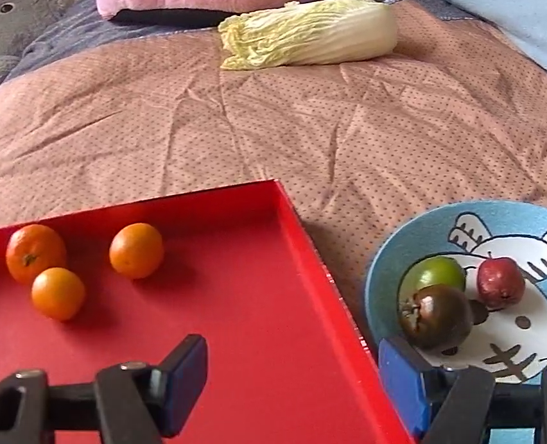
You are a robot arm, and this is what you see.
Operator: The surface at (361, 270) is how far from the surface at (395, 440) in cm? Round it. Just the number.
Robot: 13
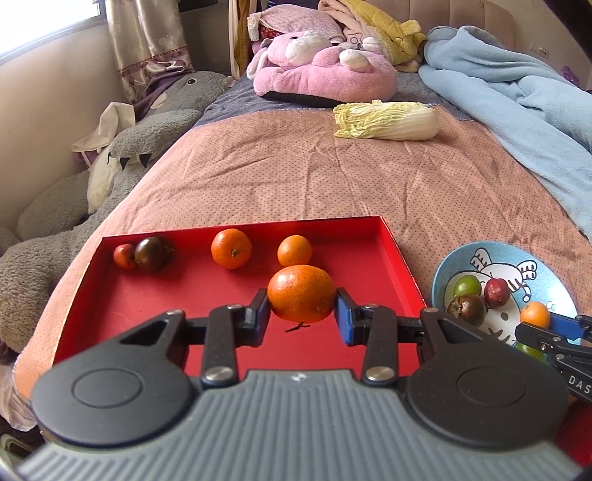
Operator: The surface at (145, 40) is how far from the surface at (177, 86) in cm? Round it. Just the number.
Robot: 38
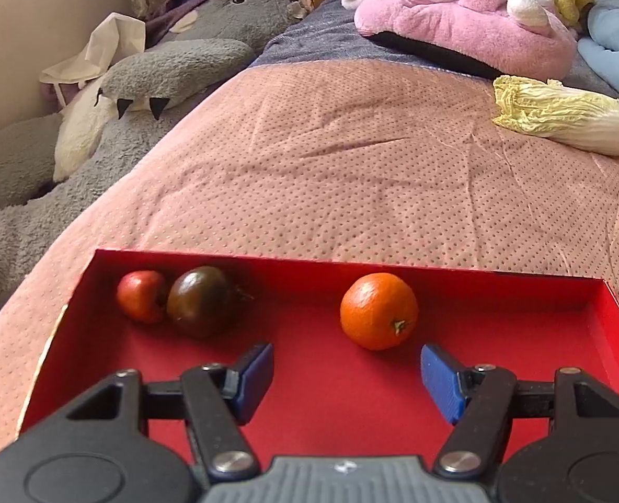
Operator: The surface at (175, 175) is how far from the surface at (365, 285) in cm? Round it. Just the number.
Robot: 20
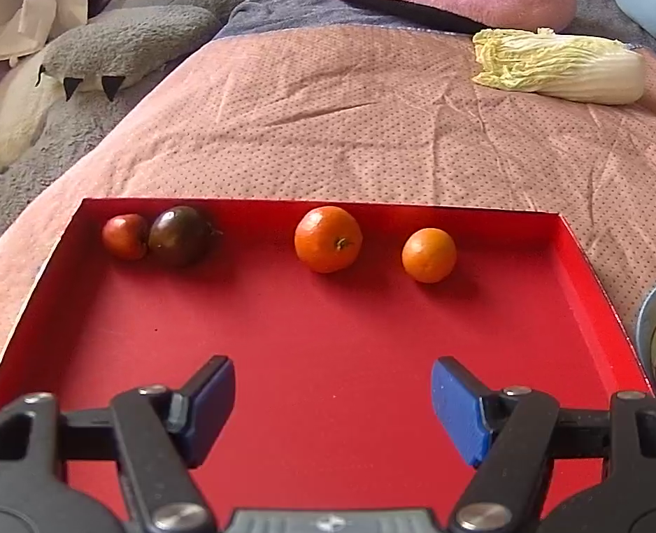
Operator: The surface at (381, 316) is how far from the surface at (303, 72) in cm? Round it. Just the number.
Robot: 32
